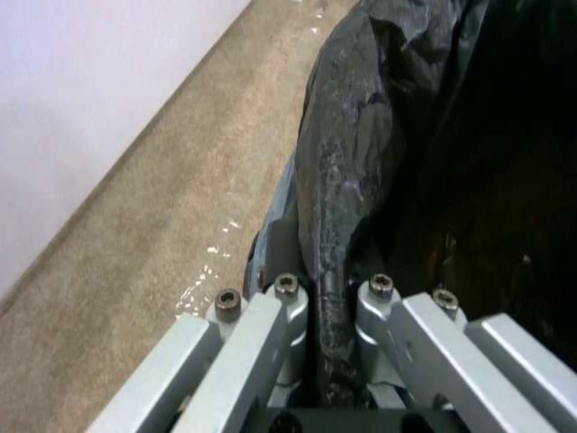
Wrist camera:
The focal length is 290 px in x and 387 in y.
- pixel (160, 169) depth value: 20.5 in
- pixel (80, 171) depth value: 17.2 in
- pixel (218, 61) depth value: 28.4 in
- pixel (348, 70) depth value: 4.9 in
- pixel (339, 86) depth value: 4.8 in
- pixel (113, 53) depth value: 18.0 in
